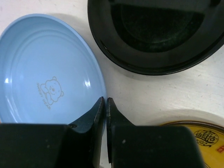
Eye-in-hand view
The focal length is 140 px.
More than 50 centimetres between the camera and the point at (x=82, y=109)? (Y/N)

N

Compared with the point at (x=99, y=70), is the light blue plate at (x=45, y=70) closer to the camera? (Y/N)

N

Work out how far the point at (x=181, y=25) is from the camera's viewpoint. Use cm. No need to be exact.

I'd say 14 centimetres.

